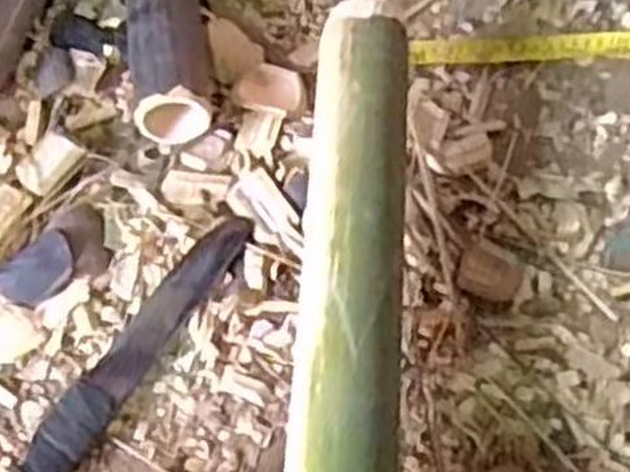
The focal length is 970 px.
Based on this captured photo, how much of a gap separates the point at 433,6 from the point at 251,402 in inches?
14.30

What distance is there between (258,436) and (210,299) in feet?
0.327

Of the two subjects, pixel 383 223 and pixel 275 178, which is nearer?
pixel 383 223

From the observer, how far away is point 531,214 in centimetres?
71.3

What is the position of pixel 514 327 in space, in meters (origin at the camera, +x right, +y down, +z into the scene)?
(0.134, 0.061, 0.670)

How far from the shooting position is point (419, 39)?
784mm

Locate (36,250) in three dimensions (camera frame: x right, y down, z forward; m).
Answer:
(-0.201, 0.010, 0.683)

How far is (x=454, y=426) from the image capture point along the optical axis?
25.44 inches

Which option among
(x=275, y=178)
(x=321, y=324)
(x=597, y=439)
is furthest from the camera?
(x=275, y=178)

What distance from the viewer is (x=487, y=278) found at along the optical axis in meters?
0.685

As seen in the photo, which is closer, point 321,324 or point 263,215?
point 321,324

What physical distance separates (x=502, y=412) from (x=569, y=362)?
5.9 cm

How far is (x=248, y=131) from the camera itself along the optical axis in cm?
72.9

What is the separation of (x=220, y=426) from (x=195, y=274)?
4.23 inches

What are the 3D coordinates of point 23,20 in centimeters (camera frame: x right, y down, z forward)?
(-23.2, -17.1, 74.8)

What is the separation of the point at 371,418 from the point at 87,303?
0.234 metres

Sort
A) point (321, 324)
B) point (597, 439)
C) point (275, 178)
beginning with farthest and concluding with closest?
point (275, 178) > point (597, 439) > point (321, 324)

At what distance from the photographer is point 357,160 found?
606 millimetres

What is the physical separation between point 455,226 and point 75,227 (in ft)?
0.901

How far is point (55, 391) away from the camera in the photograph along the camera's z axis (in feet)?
2.113

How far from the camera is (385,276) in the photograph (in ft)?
1.908

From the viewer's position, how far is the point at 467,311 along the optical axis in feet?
2.207
